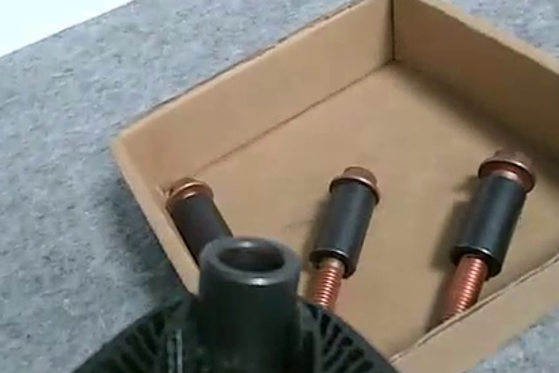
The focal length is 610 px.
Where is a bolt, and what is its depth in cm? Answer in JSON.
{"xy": [354, 191], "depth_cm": 22.9}
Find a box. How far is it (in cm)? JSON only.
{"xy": [402, 87], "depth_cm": 28.4}
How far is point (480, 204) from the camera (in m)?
0.211
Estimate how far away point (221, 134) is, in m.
0.275
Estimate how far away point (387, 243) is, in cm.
22.7
